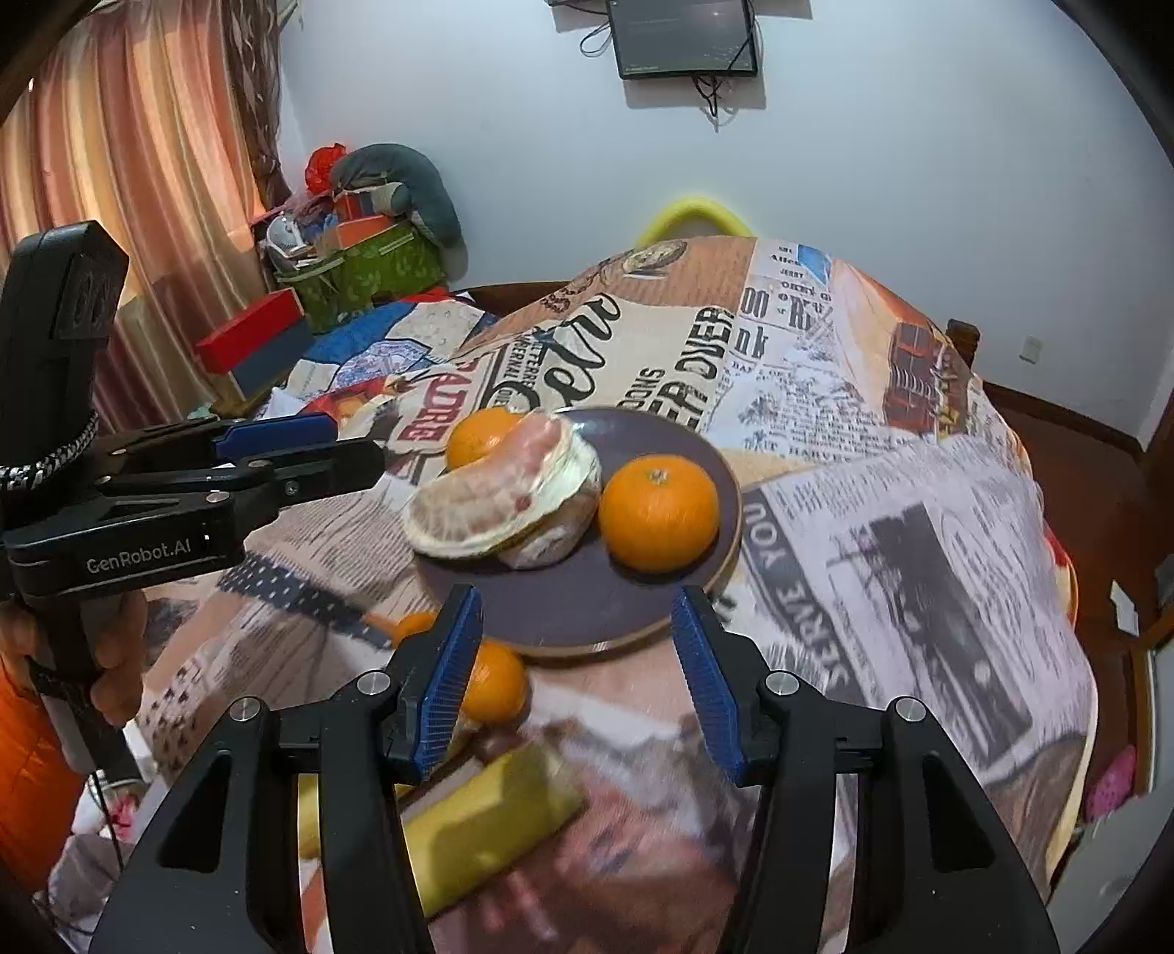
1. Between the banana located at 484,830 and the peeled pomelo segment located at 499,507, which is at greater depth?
peeled pomelo segment
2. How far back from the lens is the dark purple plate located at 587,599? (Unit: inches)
9
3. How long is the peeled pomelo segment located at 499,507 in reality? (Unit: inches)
4
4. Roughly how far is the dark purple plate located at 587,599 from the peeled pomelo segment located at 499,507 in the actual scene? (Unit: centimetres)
7
